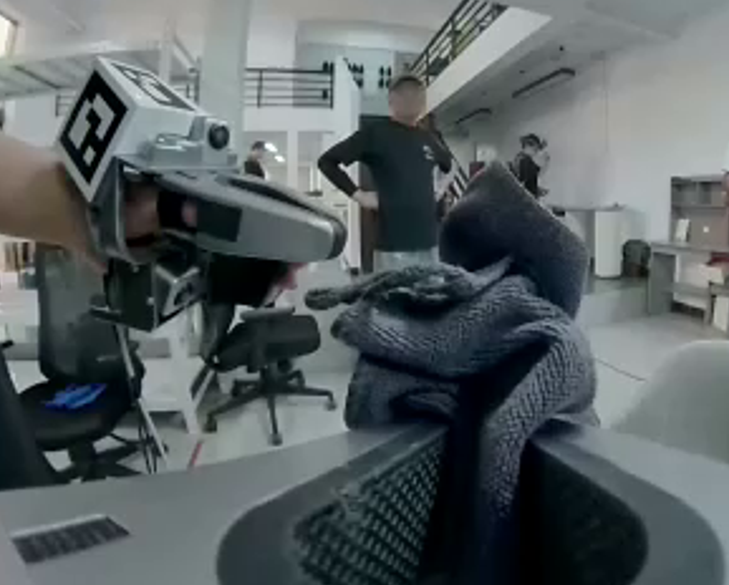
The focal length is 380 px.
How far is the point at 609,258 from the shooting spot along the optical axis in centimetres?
352.4

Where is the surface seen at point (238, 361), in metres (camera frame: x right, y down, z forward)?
(-0.621, 0.342, 1.944)

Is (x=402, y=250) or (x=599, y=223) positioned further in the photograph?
(x=599, y=223)

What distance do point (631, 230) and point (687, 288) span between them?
1013mm

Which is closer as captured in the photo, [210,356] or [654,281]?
[210,356]

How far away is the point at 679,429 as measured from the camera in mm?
632

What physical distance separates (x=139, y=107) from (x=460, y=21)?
6315 millimetres

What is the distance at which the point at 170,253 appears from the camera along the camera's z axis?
257 millimetres

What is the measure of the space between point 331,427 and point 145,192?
1.999 m

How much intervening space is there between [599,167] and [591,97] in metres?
0.944

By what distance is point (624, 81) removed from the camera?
10.407ft

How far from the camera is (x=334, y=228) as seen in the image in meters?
0.218

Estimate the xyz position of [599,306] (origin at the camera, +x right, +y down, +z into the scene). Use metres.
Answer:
(2.068, 0.182, 3.001)

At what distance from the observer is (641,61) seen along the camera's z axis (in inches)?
112.51

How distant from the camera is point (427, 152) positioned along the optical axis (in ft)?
6.332

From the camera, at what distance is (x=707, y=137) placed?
90.79 inches

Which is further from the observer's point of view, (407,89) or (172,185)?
(407,89)
